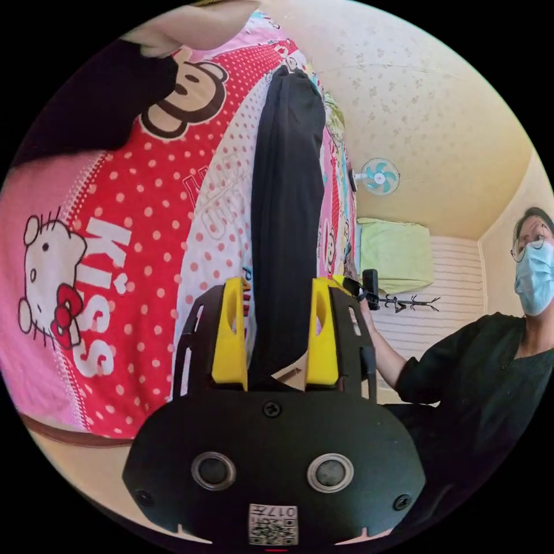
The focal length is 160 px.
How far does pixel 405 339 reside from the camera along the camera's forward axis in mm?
1765

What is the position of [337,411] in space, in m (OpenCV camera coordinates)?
(0.020, 0.045, 0.044)

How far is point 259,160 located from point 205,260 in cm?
15.7

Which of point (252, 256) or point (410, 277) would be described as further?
point (410, 277)

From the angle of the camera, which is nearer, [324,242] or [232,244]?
[232,244]

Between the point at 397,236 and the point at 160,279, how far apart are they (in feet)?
7.59

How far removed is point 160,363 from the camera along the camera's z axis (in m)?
0.10

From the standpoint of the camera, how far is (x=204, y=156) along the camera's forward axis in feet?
0.40

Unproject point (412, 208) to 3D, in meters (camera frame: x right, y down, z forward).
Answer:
(1.547, -0.886, 1.409)

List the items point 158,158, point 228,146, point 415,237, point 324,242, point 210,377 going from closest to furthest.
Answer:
point 210,377 → point 158,158 → point 228,146 → point 324,242 → point 415,237

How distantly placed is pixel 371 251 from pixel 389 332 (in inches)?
44.65

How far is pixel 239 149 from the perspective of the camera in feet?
0.51

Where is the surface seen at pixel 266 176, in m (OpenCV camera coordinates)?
(-0.018, -0.143, 0.190)

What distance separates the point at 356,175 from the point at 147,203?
1593 mm

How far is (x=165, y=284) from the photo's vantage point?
0.10 m

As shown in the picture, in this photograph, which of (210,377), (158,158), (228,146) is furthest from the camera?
(228,146)

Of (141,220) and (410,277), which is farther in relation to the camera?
(410,277)

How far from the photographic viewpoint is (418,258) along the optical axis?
155.8cm

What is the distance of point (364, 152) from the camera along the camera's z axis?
1019mm

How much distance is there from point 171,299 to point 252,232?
0.12m

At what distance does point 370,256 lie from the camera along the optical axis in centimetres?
186.6

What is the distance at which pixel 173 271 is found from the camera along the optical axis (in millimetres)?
111

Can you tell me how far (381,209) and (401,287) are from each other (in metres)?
0.99
